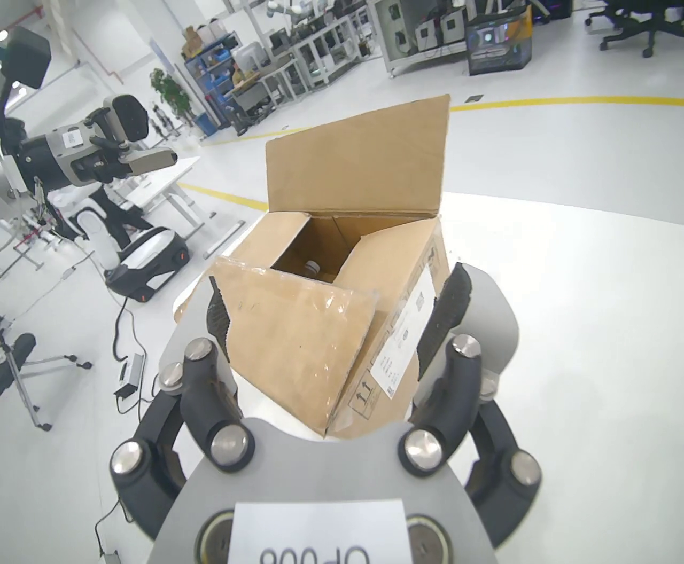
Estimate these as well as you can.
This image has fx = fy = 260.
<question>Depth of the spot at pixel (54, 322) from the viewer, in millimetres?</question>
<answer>2614mm</answer>
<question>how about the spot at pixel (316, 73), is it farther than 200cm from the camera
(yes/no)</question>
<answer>yes</answer>
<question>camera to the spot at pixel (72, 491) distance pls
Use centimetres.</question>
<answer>119.1cm</answer>
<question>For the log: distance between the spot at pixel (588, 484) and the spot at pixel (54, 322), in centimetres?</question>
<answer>408.5cm</answer>
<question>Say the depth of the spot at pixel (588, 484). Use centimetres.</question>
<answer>20.0cm</answer>
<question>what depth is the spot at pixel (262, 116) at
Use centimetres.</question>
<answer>496.7cm</answer>
